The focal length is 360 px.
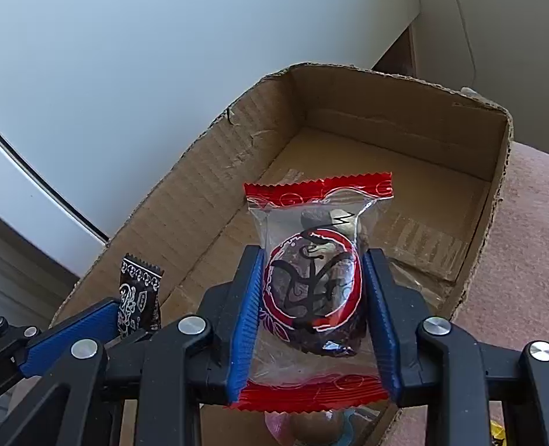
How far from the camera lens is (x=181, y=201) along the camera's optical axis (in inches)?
8.91

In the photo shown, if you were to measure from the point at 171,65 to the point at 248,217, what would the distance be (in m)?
0.143

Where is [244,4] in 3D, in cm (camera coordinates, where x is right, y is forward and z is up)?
(-3.2, 29.1, 20.1)

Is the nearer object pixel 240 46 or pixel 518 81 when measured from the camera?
pixel 240 46

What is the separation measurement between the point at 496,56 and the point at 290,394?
63.2 centimetres

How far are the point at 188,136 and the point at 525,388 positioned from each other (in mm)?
312

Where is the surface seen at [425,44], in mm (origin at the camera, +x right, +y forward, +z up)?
(289, 585, 337)

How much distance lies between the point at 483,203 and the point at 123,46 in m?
0.275

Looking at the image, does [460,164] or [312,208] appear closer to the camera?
[312,208]

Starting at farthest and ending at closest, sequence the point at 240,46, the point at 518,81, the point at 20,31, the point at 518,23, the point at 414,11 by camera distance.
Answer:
the point at 414,11 → the point at 518,81 → the point at 518,23 → the point at 240,46 → the point at 20,31

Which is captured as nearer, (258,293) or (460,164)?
(258,293)

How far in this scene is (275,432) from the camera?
161mm

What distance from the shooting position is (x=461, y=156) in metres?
0.203

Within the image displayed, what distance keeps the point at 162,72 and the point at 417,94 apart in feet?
0.654

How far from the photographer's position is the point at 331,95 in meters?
0.242

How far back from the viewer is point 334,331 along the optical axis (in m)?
0.099

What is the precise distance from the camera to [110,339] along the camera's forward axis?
0.487ft

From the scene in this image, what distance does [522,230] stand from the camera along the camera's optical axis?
7.11 inches

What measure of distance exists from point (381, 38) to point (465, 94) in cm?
38.6

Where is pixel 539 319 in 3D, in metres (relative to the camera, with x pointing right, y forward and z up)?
(0.141, 0.153, -0.060)

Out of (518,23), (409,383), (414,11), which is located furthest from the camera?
(414,11)

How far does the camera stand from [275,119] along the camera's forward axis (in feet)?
0.853

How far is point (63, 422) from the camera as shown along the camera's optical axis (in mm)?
52
